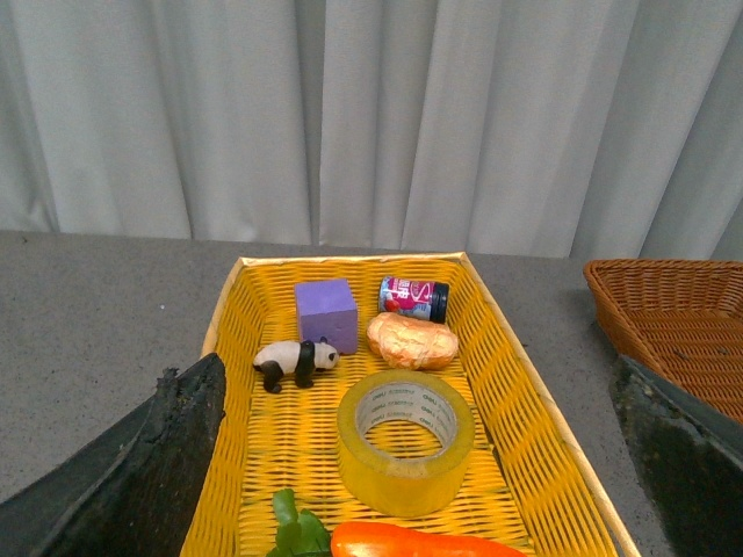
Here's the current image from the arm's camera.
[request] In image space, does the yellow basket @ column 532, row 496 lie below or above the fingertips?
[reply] below
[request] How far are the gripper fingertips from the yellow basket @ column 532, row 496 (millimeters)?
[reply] 312 millimeters
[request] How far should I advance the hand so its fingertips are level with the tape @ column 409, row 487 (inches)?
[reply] 5.3 inches
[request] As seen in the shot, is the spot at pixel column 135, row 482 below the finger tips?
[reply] yes
